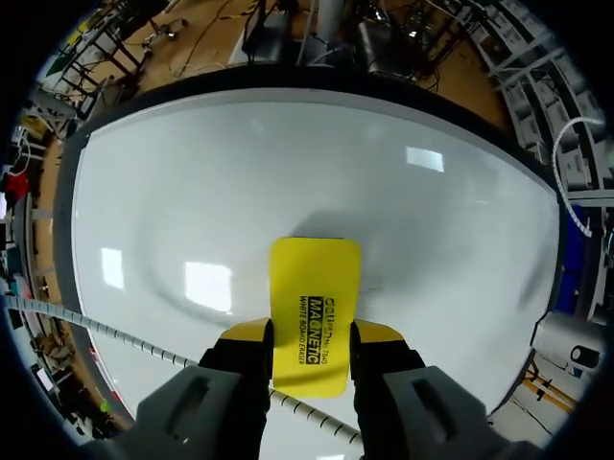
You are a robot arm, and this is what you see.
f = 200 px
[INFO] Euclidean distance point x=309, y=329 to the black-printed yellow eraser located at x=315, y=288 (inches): 1.0
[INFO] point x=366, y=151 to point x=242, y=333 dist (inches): 6.0
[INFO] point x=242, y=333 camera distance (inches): 3.7
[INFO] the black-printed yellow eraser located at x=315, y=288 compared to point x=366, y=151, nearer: black-printed yellow eraser located at x=315, y=288
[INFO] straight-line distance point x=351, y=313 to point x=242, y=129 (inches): 6.2
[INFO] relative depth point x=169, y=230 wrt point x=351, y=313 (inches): 1.2
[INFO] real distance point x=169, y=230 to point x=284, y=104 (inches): 5.6
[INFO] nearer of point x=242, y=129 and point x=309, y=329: point x=309, y=329
